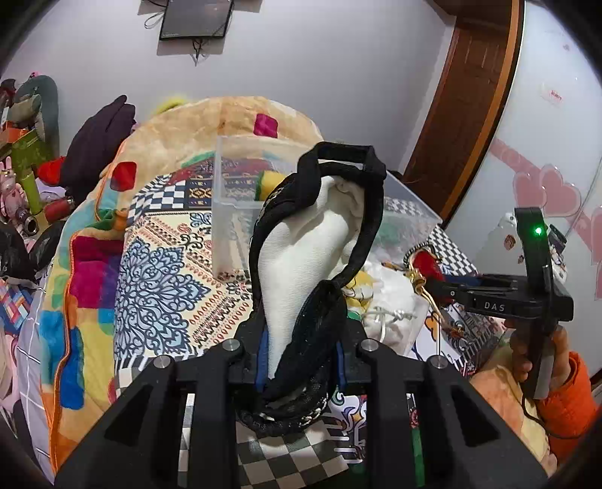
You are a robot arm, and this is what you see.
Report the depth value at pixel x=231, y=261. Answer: Around 19.1 cm.
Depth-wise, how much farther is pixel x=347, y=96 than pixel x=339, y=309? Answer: Around 141.5 cm.
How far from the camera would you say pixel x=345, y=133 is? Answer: Around 174.5 cm.
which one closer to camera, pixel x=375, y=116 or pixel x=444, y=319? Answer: Pixel x=444, y=319.
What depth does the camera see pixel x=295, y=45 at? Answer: Around 109.9 cm.
